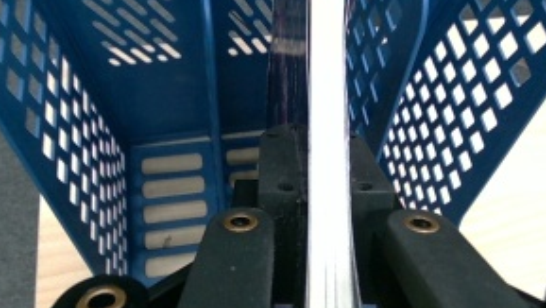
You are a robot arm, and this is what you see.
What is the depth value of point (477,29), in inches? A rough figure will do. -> 10 in
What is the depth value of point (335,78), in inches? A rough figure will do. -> 3 in
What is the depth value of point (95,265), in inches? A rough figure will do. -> 10 in
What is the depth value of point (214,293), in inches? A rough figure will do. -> 2 in
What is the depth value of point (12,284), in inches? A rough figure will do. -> 36 in
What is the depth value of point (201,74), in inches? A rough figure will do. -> 12 in
